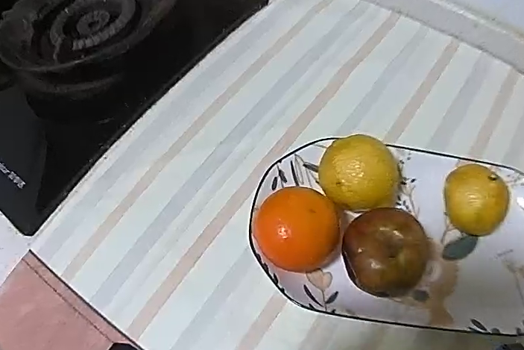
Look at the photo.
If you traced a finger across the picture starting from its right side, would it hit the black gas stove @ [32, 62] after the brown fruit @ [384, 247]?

Yes

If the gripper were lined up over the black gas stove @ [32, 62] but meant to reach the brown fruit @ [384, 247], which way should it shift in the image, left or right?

Right

